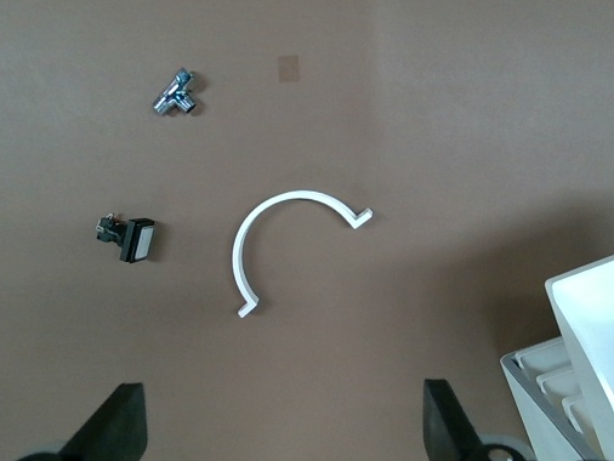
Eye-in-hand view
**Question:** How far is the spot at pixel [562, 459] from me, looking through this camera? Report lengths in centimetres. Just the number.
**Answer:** 44.4

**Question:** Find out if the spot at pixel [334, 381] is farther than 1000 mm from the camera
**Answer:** No

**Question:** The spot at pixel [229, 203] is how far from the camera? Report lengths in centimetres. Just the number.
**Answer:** 56.4

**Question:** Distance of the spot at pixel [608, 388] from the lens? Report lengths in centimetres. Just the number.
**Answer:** 31.2

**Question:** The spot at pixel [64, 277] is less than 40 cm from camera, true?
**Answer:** No

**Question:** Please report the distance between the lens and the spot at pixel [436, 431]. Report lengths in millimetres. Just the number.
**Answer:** 133

